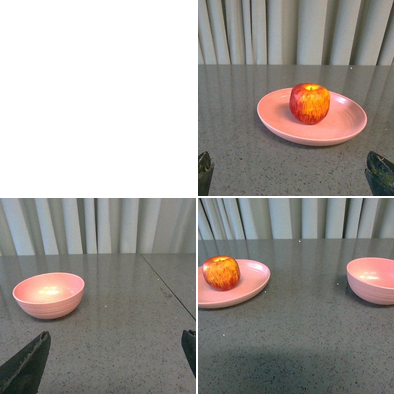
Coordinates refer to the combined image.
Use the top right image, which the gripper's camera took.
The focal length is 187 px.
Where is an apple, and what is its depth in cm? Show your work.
Location: (309, 103)
Edges: (289, 100), (329, 107)
Span in the image = sqrt((329 - 289)**2 + (107 - 100)**2) = 41 px
Physical span ~ 6.7 cm
Distance from the camera = focal length * physical span / span in the image = 187 * 6.7 / 41 = 30.6 cm
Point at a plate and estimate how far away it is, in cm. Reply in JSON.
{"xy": [343, 126], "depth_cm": 32.8}
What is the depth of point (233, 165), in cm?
25.5
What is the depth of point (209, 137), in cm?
31.1
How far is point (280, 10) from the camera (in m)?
0.614
